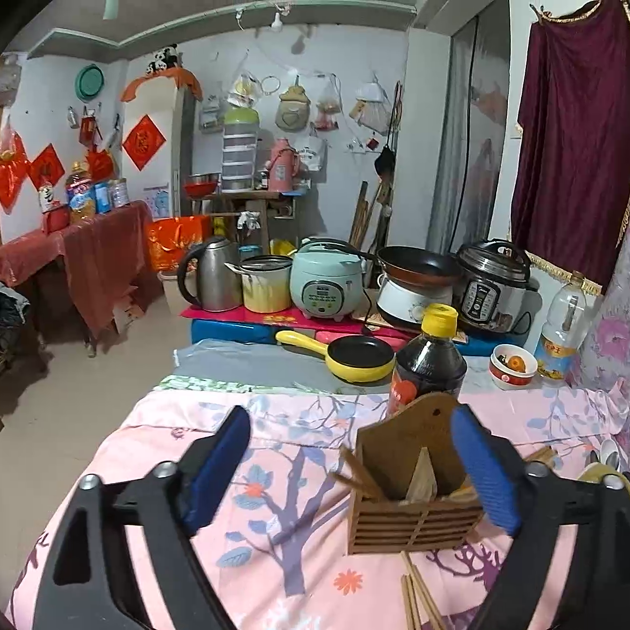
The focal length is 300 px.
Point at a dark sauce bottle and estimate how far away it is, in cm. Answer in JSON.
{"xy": [428, 368], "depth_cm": 27.4}
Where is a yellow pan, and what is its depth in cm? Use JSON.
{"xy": [359, 356], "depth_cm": 64.3}
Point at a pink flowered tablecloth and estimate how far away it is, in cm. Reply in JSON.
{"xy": [279, 557], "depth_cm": 25.8}
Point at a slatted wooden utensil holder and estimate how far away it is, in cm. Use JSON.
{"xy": [411, 519], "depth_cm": 24.7}
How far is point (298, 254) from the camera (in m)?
0.825
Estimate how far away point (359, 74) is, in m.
1.598
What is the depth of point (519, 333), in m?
0.887
